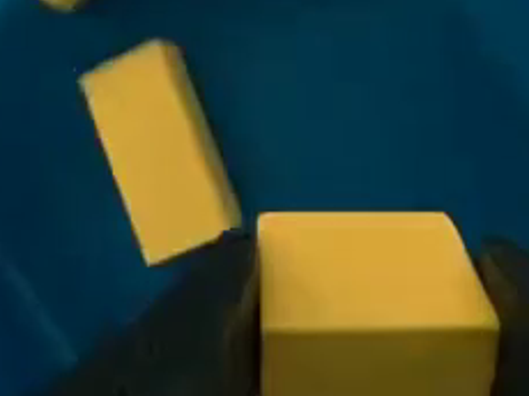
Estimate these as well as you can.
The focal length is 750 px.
Q1. Would a 80 millimeters slot accommodate the yellow bar located at (162, 150) widthwise?
A1. Yes

Q2. Give the depth of the yellow block located at (380, 328) relative to the camera. (in millimetres) A rough figure will do. Leave out the unit.
A2. 88

Q3. What's the biggest dimension of the yellow bar located at (162, 150)? (in millimetres) A rough figure will do. Leave out the unit.
A3. 66

Q4. What depth does the camera see the yellow bar located at (162, 150) at? (in millimetres) A rough figure will do. Leave out the unit.
A4. 238

